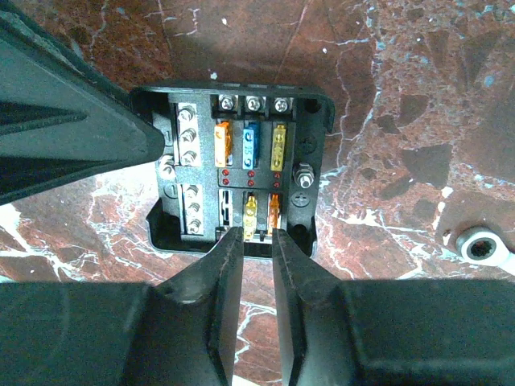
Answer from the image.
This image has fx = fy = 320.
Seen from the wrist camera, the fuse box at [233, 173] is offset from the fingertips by 0.7 centimetres left.
